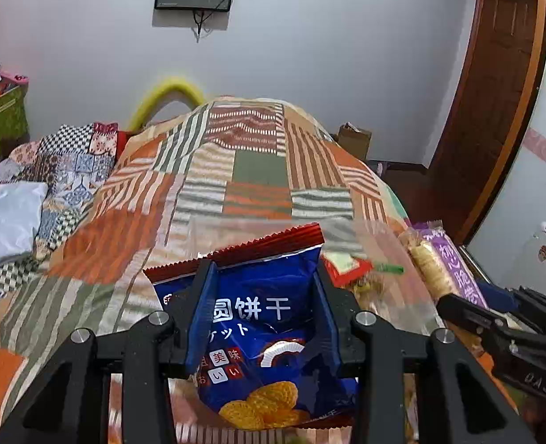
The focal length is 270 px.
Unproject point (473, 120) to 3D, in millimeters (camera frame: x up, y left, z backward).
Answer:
(742, -1581, -1585)

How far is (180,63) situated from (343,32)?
39.22 inches

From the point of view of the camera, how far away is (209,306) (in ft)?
0.333

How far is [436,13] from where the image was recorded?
1.303 m

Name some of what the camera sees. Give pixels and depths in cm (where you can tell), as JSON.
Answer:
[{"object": "striped patchwork quilt", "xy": [246, 174], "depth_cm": 51.8}, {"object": "wooden door", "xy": [498, 81]}, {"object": "blue biscuit bag", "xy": [263, 337], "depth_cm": 10.9}]

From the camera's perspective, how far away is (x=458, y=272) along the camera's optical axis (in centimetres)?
16.5

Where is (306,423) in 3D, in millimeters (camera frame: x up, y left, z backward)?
(-95, -16, -101)

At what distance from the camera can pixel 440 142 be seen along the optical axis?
197.8 cm

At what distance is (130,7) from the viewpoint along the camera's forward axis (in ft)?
3.061

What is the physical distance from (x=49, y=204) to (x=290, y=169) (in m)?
0.656

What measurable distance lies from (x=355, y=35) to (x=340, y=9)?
195 millimetres

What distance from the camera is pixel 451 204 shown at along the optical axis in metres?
1.889

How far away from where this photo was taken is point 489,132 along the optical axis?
1.456 meters

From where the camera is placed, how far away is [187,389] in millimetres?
209

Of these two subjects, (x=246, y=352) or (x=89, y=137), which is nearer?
(x=246, y=352)

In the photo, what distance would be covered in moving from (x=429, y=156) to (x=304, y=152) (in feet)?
6.821

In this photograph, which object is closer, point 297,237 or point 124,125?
point 297,237

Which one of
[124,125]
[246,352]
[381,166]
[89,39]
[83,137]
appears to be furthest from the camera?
[381,166]
